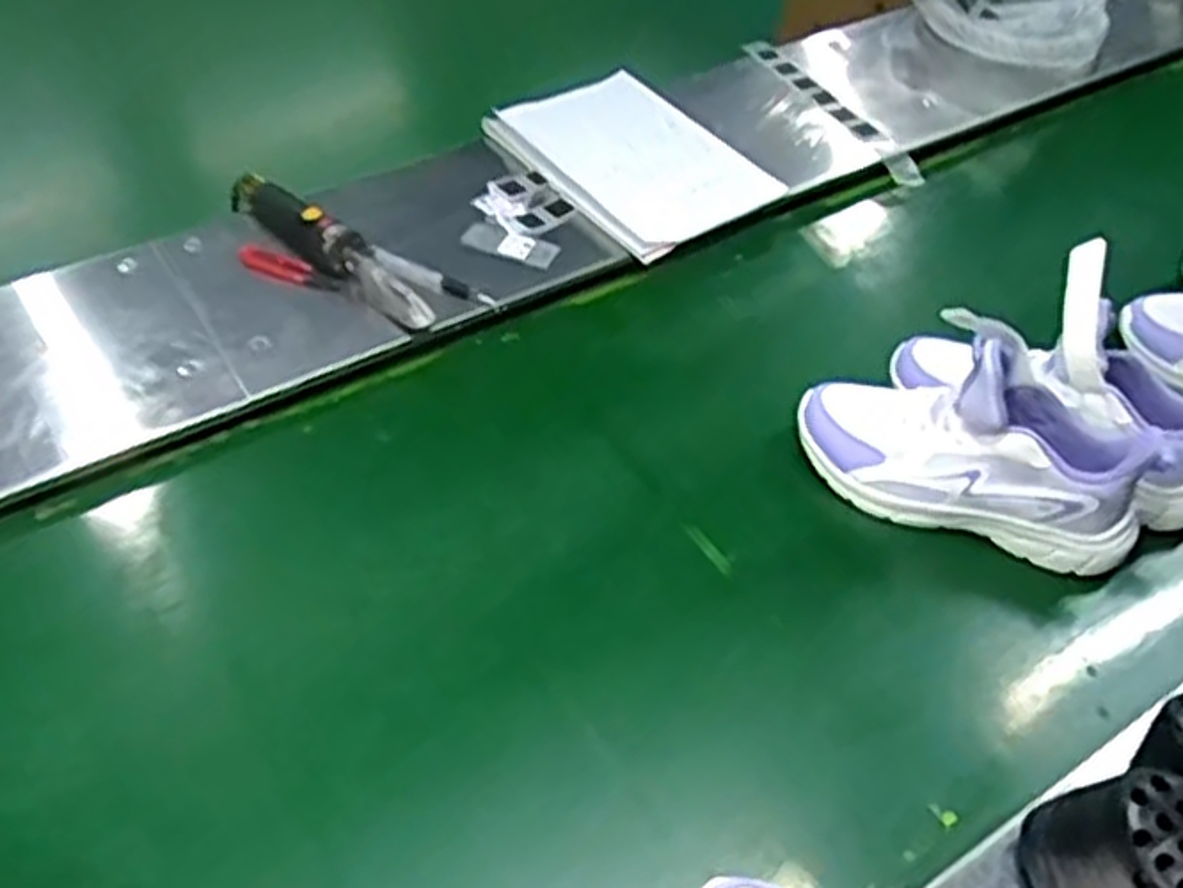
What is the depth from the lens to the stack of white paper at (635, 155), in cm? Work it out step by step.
Opposite edges: (484, 120), (787, 192)
True span across the line of sight ≈ 31.7 cm
Span in the image = sqrt((787 - 484)^2 + (192 - 120)^2) = 311 px
Focal length ≈ 1100 px
Depth = focal length * true span / span in the image = 1100 * 31.7 / 311 = 112.1 cm
